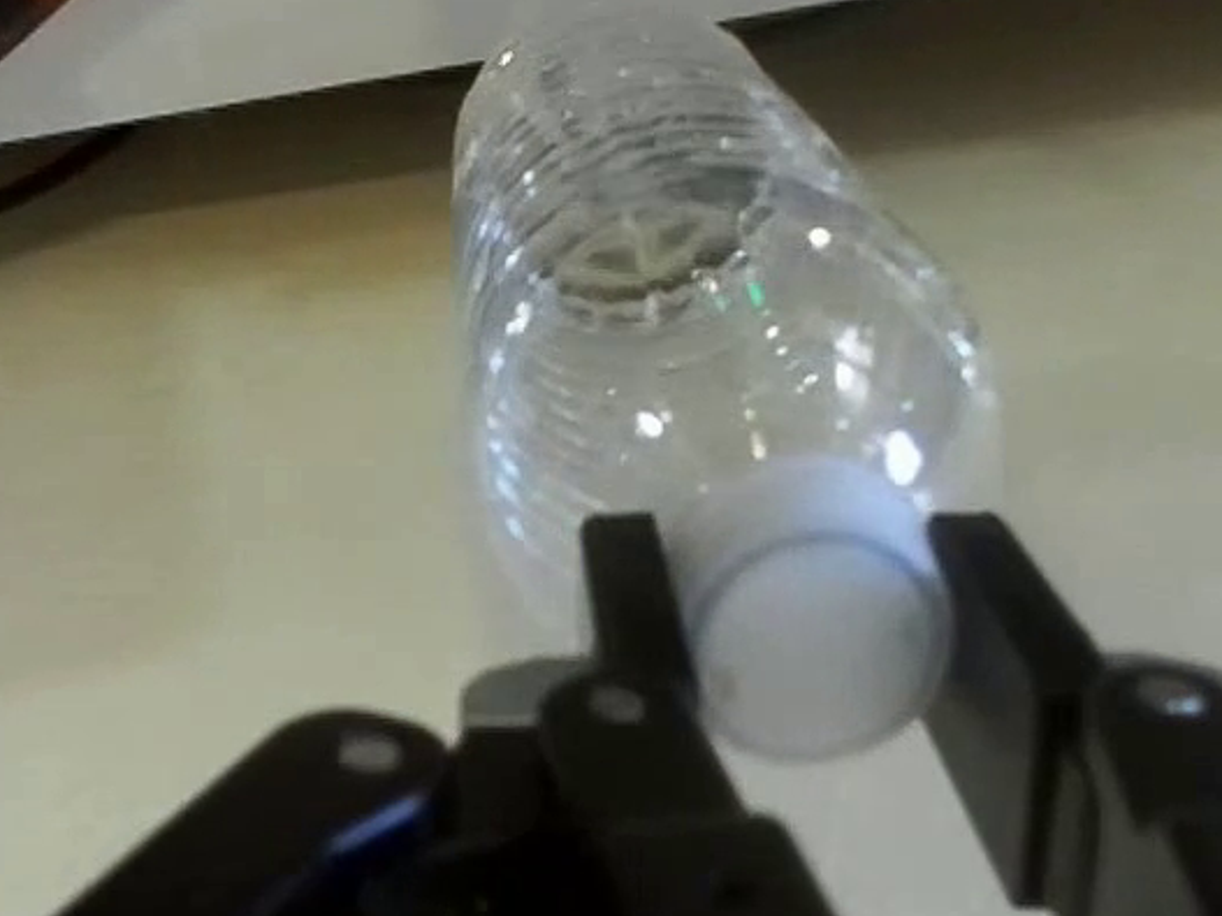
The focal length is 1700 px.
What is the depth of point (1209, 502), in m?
0.397
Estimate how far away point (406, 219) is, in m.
0.555
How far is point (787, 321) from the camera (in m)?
0.195
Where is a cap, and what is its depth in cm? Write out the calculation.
Pixel: (812, 587)
Edge pixels: (780, 463), (848, 752)
Size in the image = sqrt((848 - 780)**2 + (752 - 463)**2) = 297 px
Physical size ~ 2.8 cm
Distance from the camera = focal length * physical size / size in the image = 1700 * 2.8 / 297 = 16.0 cm
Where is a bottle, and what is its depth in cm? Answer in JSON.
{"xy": [729, 379], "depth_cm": 19.1}
